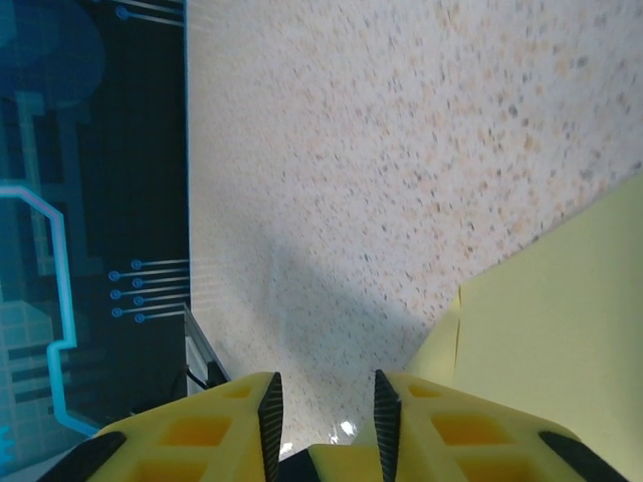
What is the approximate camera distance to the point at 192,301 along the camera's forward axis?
2.414 feet

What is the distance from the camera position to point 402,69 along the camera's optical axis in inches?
8.43

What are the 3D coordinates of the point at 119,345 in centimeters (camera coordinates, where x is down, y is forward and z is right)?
(19.5, 75.6, -39.5)

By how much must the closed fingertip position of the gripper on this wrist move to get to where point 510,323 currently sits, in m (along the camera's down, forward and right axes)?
(-0.001, 0.075, 0.079)

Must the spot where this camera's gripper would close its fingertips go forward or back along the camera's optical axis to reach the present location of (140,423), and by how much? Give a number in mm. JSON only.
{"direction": "back", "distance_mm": 27}

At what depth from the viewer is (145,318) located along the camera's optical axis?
76.7cm

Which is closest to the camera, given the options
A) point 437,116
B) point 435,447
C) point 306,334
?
point 435,447

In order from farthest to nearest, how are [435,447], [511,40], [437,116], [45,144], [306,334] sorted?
[45,144] → [306,334] → [437,116] → [511,40] → [435,447]

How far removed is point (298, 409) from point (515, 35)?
0.33m

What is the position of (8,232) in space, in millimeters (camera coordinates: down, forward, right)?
(-21, 632, -511)

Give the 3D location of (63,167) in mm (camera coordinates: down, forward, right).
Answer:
(-129, 646, -430)

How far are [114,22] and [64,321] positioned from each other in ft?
1.70

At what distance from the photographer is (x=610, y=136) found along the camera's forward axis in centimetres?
13.1

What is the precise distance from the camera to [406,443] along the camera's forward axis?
0.205ft

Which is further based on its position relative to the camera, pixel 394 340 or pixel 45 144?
pixel 45 144

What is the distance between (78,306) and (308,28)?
65.5cm

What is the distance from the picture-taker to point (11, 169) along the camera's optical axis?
2.018 ft

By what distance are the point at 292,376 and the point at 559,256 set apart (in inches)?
10.81

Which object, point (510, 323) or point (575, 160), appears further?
point (510, 323)

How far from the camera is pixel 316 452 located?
180 mm

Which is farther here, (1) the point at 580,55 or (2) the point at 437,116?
(2) the point at 437,116

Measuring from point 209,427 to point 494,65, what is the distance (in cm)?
17.3

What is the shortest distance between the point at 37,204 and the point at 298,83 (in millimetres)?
559

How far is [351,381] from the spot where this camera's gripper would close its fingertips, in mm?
199

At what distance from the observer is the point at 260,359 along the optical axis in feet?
1.44

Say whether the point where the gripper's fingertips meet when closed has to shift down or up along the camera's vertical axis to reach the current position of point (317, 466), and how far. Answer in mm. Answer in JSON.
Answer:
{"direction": "down", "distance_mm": 63}

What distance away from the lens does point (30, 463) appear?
2.392 feet
